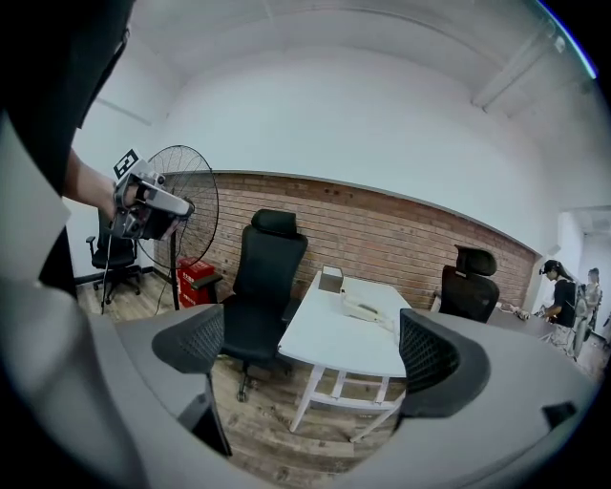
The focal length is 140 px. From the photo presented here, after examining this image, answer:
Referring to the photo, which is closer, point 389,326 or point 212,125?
point 389,326

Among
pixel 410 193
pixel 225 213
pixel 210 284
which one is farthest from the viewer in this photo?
pixel 225 213

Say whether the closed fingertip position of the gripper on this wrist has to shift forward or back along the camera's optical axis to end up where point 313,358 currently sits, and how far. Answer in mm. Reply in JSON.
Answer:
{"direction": "forward", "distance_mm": 221}

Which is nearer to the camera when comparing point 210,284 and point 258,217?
point 210,284

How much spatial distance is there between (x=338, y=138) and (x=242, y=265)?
120.9cm

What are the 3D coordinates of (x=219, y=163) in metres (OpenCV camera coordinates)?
(-0.797, -0.695, 1.110)

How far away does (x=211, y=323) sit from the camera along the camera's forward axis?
64mm

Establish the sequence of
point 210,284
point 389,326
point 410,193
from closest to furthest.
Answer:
point 389,326 → point 210,284 → point 410,193

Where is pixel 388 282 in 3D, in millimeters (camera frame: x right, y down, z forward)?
(666, 346, 1068)

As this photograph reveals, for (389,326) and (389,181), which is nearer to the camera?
(389,326)

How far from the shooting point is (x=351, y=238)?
1100 mm

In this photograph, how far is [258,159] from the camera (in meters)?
1.043

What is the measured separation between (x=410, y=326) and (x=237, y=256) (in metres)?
1.412

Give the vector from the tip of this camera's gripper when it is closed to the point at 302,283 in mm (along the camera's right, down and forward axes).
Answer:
(-31, 311, 1080)

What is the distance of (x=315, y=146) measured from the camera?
3.160 feet

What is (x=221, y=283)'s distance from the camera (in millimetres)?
1337

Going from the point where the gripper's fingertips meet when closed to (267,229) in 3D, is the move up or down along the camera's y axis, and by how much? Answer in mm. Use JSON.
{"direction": "up", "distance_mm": 131}

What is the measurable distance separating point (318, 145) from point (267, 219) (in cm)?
66.7

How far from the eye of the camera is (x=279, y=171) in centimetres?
102.3

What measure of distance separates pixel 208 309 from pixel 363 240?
113.4cm

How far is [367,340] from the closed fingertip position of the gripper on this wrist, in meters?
0.484

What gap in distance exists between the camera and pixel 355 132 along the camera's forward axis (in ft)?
2.971

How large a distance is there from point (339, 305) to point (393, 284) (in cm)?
69.1

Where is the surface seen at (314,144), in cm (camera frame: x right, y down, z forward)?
(5.9, -71.0, 96.3)

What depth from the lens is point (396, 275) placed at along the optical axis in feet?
3.456

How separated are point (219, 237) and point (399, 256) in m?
1.642

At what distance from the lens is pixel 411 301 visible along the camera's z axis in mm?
1038
